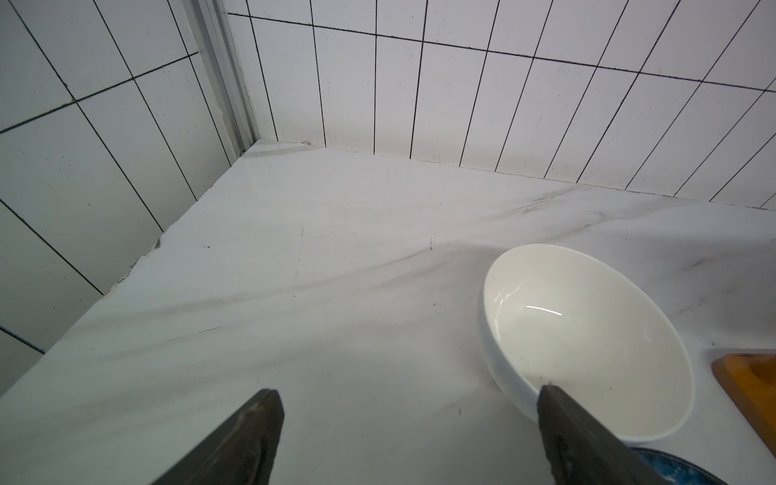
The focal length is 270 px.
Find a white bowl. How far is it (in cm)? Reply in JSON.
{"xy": [572, 327], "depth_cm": 20.5}
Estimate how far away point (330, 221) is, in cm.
29.0
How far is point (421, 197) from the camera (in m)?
0.336
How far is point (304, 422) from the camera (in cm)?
16.7
